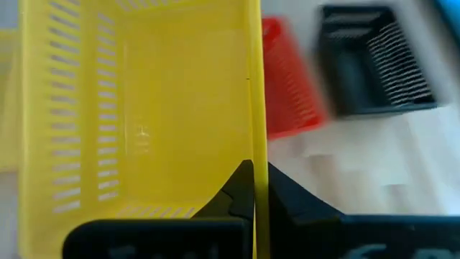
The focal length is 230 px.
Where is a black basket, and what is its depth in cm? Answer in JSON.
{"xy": [377, 82], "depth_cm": 34.3}
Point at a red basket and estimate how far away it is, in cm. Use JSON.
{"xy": [286, 117], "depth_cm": 31.0}
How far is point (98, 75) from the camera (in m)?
0.17
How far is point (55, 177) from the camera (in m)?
0.14
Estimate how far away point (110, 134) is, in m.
0.18
